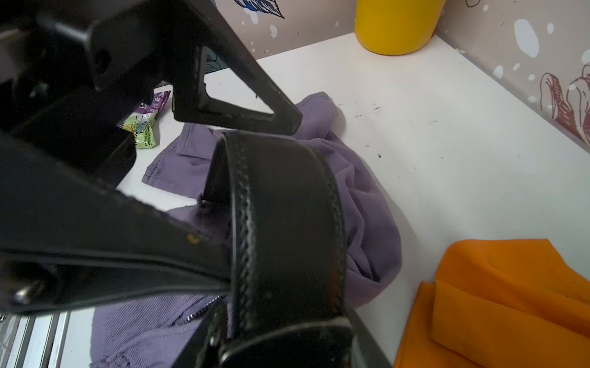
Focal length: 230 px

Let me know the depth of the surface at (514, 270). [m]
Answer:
0.263 metres
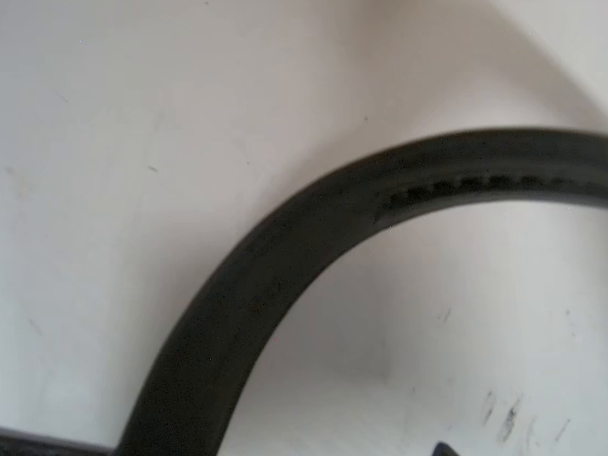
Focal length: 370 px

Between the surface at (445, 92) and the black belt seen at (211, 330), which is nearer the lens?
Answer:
the black belt seen at (211, 330)
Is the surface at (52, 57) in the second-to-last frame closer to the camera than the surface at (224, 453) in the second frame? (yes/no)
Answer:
yes
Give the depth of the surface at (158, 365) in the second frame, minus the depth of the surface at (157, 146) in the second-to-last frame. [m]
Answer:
-0.306 metres
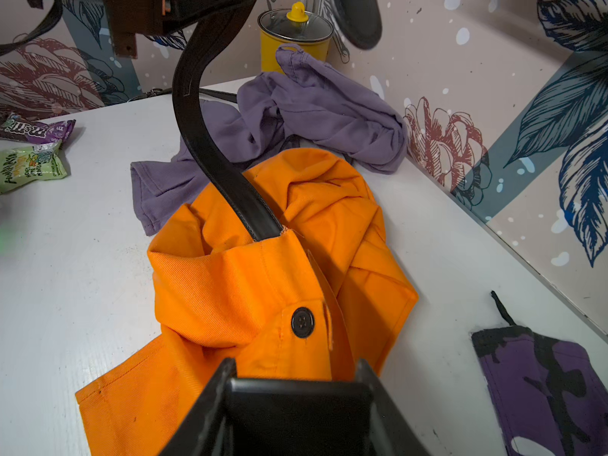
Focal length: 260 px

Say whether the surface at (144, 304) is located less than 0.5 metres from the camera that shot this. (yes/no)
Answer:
yes
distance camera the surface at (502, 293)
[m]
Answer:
0.423 metres
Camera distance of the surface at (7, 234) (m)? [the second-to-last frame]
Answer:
0.088 metres
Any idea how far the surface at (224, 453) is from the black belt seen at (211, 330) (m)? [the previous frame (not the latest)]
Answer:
0.034 metres
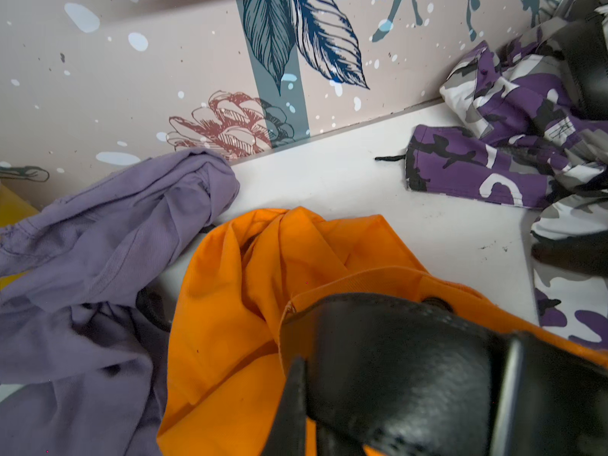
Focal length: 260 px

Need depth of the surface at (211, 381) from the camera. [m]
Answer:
0.236 metres
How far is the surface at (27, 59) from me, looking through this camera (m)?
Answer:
0.350 metres
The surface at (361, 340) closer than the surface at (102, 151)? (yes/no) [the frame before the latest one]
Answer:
yes
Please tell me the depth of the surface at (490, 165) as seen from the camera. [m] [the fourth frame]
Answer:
0.434 metres
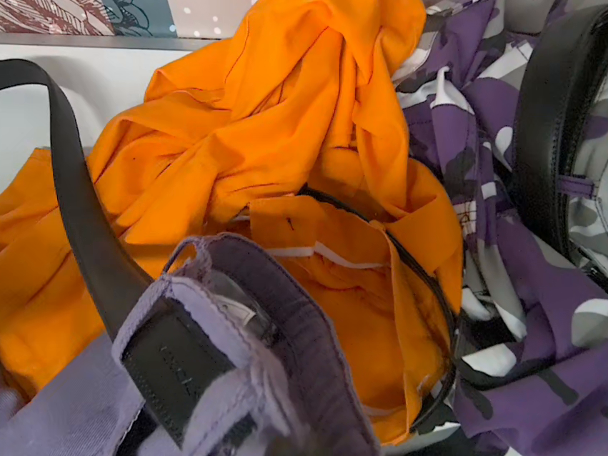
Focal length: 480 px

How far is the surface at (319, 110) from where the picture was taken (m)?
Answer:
0.421 metres
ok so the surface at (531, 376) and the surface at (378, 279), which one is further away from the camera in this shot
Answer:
the surface at (378, 279)
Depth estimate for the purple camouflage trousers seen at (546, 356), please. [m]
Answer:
0.306 metres
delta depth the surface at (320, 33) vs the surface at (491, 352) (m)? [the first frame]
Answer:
0.376 metres
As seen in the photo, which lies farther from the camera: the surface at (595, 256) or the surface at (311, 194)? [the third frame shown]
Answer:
the surface at (595, 256)
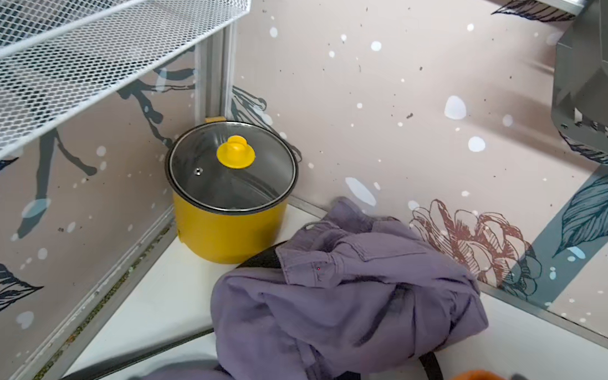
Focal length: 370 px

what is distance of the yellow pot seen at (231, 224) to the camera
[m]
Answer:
0.469 metres
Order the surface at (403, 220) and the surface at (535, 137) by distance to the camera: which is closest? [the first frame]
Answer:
the surface at (403, 220)
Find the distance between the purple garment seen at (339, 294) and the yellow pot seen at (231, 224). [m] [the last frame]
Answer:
0.154 metres
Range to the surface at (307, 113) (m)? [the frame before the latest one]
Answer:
0.421 metres
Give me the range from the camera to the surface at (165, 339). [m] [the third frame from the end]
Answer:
0.319 metres
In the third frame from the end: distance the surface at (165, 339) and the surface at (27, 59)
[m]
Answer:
0.399 metres
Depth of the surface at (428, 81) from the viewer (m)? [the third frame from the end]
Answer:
0.558 metres
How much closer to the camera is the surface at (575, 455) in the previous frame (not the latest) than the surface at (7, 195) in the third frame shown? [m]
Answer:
0.077 metres
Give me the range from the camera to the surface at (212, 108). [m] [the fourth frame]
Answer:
0.469 metres
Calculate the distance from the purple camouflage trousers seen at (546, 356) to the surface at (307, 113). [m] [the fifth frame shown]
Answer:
0.251 metres
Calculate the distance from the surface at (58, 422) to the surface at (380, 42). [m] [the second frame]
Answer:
0.137 metres
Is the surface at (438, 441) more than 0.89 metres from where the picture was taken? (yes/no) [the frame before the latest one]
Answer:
no
